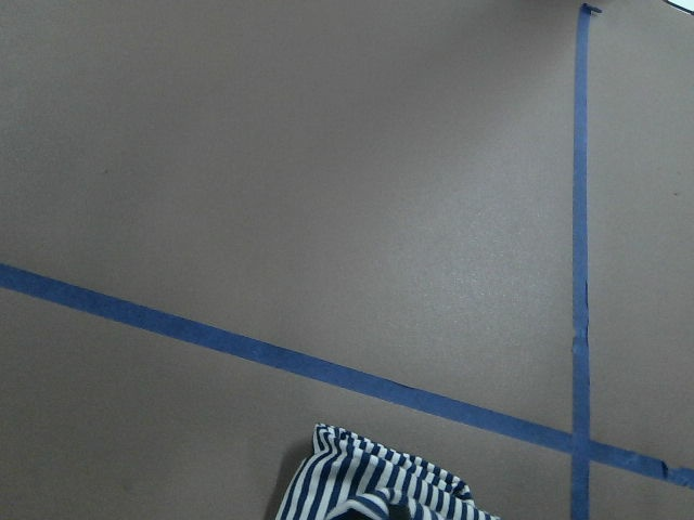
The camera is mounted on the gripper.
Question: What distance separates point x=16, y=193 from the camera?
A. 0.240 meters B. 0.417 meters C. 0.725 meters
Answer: A.

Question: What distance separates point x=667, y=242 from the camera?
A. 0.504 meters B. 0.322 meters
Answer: B.

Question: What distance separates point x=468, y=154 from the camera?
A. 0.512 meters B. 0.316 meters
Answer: B.

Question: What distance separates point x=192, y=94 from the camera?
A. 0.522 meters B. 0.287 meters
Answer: B.

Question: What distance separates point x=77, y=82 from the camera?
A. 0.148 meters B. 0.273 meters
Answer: B.

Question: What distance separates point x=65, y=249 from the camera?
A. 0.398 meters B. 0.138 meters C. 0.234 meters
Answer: C.

